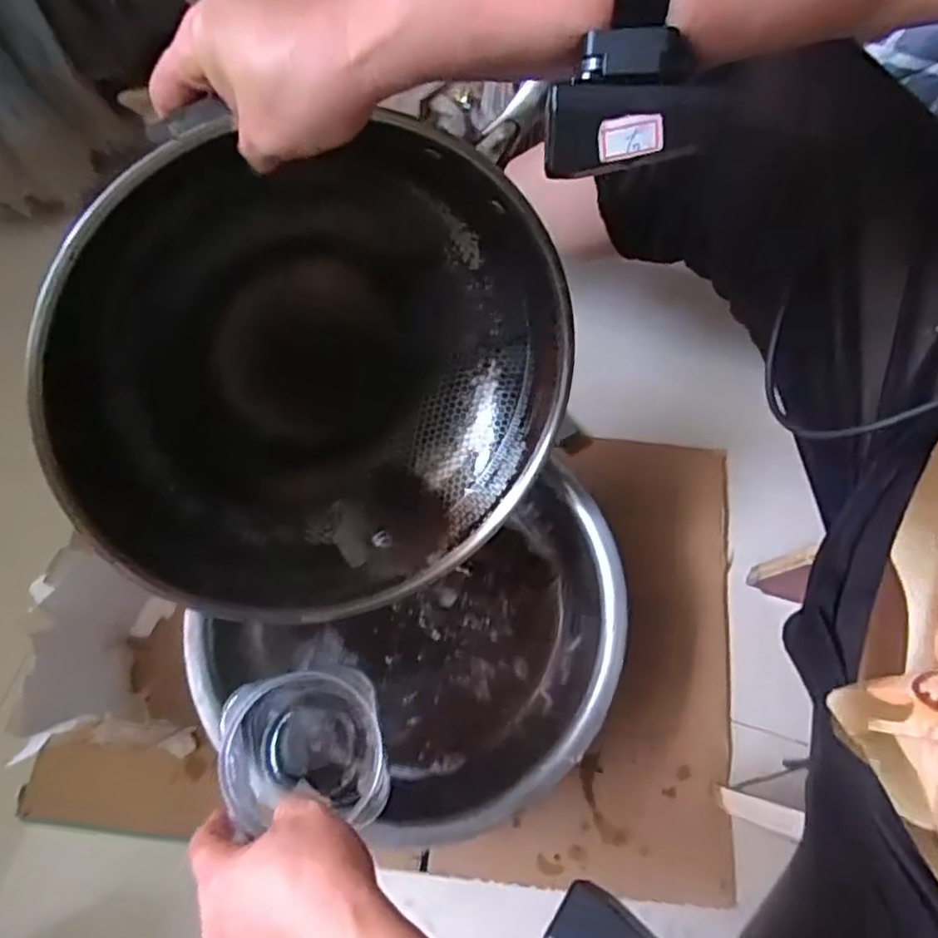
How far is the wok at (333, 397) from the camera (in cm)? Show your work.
Edge pixels: (26, 365), (572, 365)
Physical size ≈ 36.7 cm
Size in pixels = 572 − 26 = 546 px
Focal length ≈ 650 px
Distance = focal length × physical size ÷ size in pixels = 650 × 36.7 ÷ 546 = 43.7 cm
